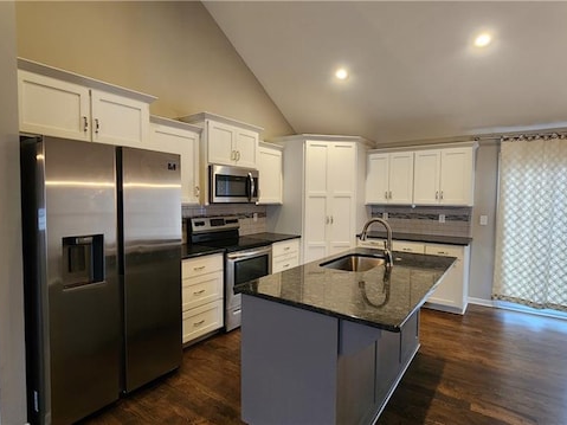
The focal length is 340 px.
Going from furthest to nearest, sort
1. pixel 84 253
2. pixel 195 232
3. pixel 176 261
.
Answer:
1. pixel 195 232
2. pixel 176 261
3. pixel 84 253

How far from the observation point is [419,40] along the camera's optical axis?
10.7 ft

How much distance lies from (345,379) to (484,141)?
387 cm

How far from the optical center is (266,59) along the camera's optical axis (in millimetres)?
4148

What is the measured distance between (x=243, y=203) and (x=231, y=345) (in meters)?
1.54

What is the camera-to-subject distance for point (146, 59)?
330cm

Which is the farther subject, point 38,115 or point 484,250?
point 484,250

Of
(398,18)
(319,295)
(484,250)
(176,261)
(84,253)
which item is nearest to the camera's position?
(319,295)

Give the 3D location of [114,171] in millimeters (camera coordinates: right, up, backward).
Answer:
(-1073, 263, -2159)

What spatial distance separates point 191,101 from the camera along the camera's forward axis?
3.74 metres

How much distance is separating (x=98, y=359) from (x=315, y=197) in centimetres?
305

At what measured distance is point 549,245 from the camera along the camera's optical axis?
3876mm

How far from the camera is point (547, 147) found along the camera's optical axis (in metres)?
3.85

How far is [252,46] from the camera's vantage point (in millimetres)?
4051

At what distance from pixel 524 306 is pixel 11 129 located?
5275 millimetres

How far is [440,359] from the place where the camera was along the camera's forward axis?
2912 millimetres

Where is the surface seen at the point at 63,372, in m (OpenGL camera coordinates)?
(-1.27, -0.92, -1.97)

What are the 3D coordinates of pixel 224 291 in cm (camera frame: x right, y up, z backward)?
(-59, -80, -339)

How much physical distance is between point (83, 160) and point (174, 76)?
1.93 metres

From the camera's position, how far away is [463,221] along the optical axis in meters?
4.46

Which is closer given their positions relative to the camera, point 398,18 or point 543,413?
point 543,413

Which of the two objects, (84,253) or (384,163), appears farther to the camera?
(384,163)

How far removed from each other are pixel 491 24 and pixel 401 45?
788 mm
